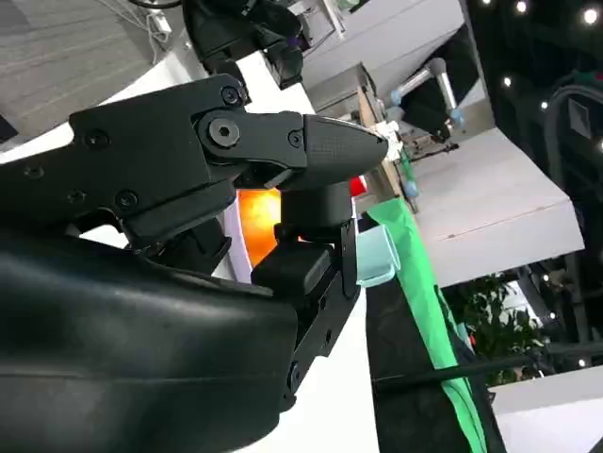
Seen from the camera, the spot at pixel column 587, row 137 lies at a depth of 3.41 metres.
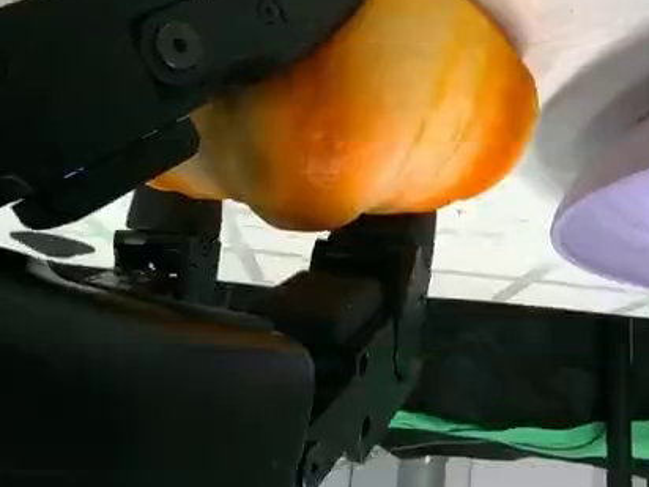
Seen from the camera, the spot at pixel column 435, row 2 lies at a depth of 0.11 metres.
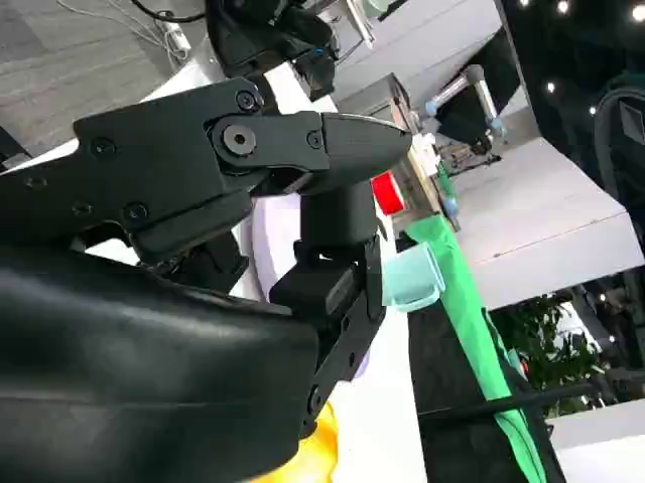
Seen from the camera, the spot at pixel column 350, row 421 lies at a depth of 0.36 metres.
